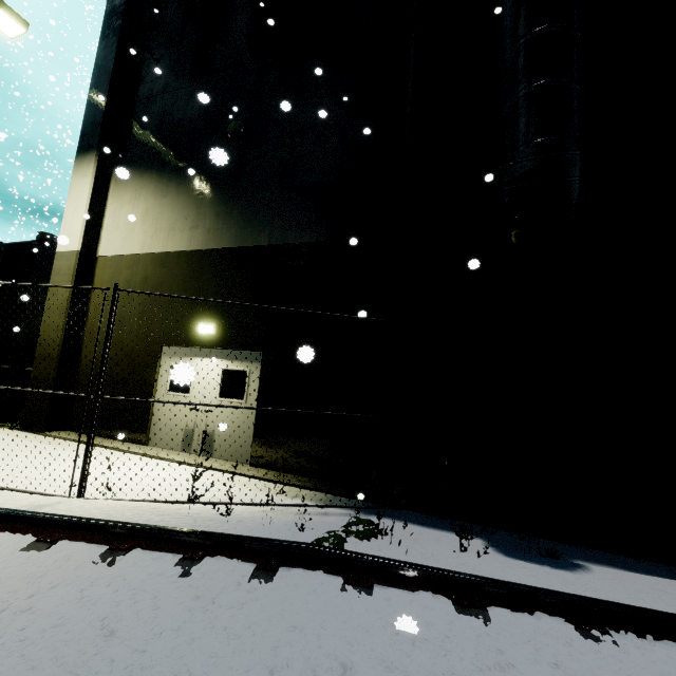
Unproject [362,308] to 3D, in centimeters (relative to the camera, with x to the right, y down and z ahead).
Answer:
(51, -60, 693)

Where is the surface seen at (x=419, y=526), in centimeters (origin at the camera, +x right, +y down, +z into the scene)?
(121, 279, 500)

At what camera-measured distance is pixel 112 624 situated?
2279 mm

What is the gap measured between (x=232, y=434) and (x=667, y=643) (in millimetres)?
6997

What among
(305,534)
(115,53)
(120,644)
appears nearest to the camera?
(120,644)

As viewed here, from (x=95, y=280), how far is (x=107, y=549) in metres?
9.02

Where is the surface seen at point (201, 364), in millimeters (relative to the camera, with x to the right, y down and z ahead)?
(-3313, 652, 8188)

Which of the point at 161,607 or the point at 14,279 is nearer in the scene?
the point at 161,607

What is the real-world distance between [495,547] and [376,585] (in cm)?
243

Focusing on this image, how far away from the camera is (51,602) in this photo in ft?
8.02

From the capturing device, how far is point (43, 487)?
5.29 m

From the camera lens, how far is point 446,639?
2.39 m

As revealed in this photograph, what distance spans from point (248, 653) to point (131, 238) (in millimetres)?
10308

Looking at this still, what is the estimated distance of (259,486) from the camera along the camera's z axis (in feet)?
20.4

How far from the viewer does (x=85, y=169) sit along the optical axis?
32.6 ft

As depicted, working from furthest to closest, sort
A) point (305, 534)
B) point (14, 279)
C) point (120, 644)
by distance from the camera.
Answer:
point (14, 279)
point (305, 534)
point (120, 644)

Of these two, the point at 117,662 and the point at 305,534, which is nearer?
the point at 117,662

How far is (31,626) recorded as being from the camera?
86.8 inches

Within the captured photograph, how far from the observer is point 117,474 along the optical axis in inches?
244

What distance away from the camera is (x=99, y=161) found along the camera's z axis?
996 cm

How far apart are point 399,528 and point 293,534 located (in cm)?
188

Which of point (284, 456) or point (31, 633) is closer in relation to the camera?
point (31, 633)

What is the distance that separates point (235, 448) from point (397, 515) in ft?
12.9
